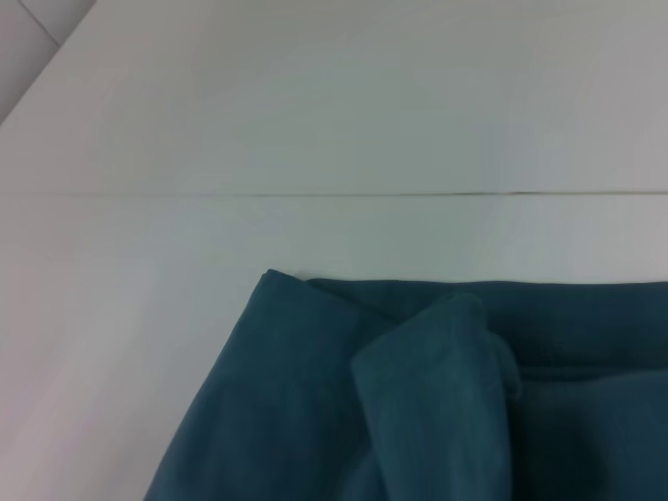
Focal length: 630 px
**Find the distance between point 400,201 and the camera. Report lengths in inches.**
Somewhere near 14.5 inches.

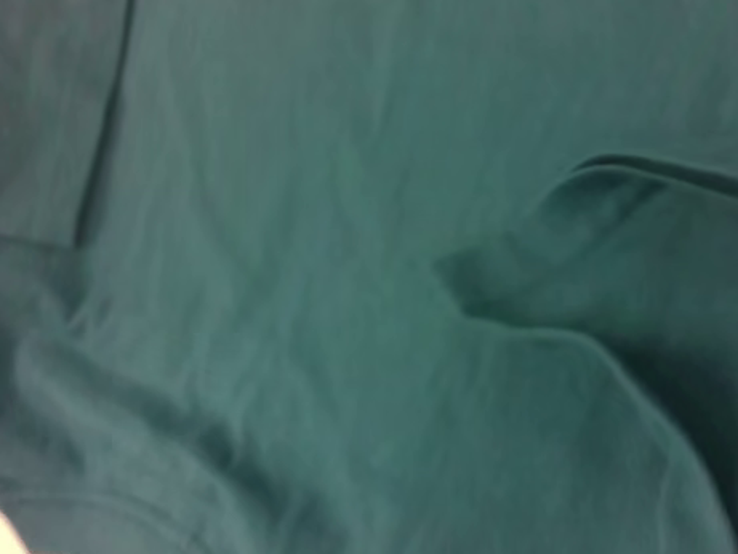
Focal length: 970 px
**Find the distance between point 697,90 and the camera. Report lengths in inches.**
Somewhere near 9.7 inches.

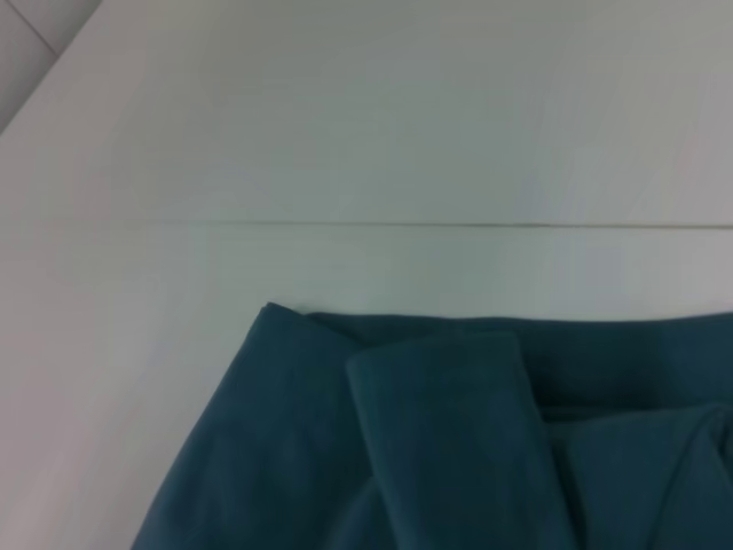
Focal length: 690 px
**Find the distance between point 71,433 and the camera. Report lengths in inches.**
Somewhere near 16.1 inches.

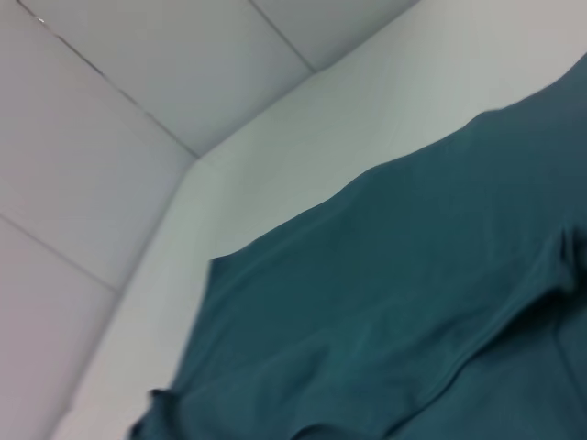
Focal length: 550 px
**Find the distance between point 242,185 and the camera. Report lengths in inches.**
Somewhere near 35.9 inches.

